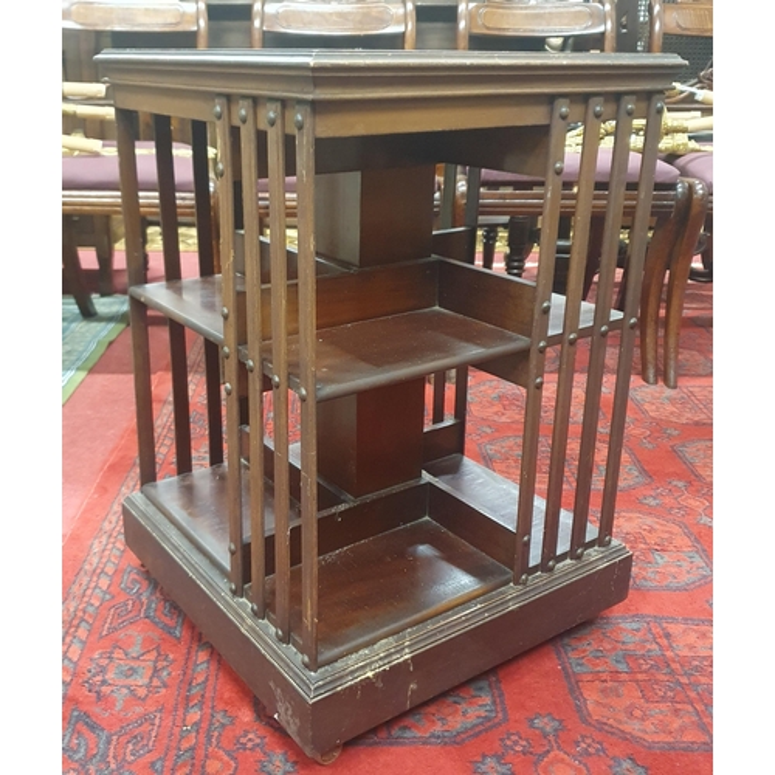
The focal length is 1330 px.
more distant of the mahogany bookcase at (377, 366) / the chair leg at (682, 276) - The chair leg.
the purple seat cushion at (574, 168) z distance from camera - 268 cm.
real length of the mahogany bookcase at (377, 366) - 89 cm.
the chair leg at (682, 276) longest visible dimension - 42 cm.
